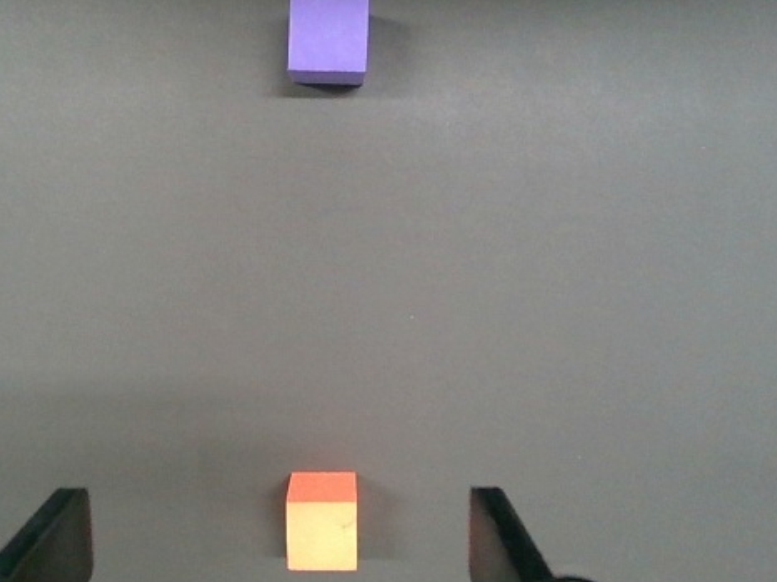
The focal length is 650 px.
Ignore everything else; how wide is the orange block at (324, 522)?
[A] 3.0 cm
[B] 6.2 cm
[C] 1.4 cm

B

Depth to the orange block at (324, 522), please.
[A] 55.4 cm
[B] 125.0 cm
[C] 83.2 cm

A

What's the straight distance from the orange block at (324, 522) over to the purple block at (329, 37)?
[A] 40.1 cm
[B] 86.5 cm

A

How far into the scene is the purple block at (329, 37), counting from the camera?
[A] 89.3 cm
[B] 50.3 cm

B

